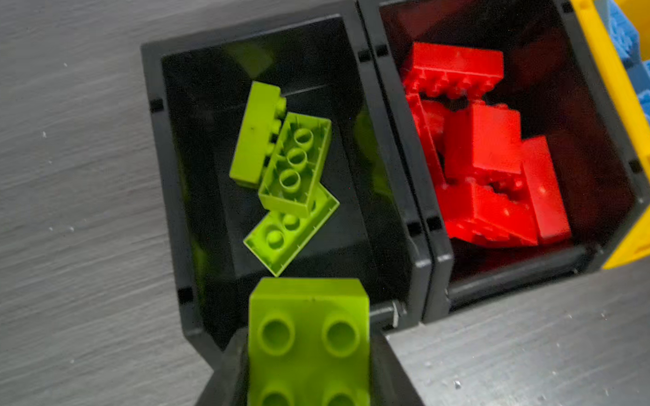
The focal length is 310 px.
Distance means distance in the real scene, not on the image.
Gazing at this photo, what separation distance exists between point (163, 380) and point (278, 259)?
110mm

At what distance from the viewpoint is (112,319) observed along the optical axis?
0.214 meters

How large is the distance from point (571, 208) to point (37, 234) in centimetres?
36.7

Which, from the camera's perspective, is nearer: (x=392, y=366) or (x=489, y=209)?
(x=392, y=366)

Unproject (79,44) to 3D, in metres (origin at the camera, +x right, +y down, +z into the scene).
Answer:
(-0.203, -0.122, 0.231)

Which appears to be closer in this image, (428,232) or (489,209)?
(428,232)

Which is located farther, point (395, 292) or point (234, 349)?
point (395, 292)

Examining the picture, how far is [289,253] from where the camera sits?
0.214 m

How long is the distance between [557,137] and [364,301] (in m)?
0.193

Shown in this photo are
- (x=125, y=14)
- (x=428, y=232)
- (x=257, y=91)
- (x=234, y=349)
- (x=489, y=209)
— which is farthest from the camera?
(x=125, y=14)

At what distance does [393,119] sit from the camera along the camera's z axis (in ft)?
0.525

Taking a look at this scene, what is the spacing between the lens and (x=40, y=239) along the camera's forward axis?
0.703 ft

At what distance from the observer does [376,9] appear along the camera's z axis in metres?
0.165

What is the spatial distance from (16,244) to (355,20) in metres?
0.275

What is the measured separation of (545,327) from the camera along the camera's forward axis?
0.239m

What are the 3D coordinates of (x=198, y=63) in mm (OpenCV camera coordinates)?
(-73, -76, 167)

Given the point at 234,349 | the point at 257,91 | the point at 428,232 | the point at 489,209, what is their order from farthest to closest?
the point at 257,91 → the point at 489,209 → the point at 428,232 → the point at 234,349

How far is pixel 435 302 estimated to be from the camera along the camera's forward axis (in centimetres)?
18.1

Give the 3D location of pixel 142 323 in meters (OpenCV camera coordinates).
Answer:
(-0.128, 0.078, 0.215)

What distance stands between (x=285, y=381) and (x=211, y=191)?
149 millimetres

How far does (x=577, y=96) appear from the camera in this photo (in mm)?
181

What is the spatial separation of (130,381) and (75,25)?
0.263m

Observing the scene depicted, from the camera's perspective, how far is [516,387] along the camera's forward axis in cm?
23.3
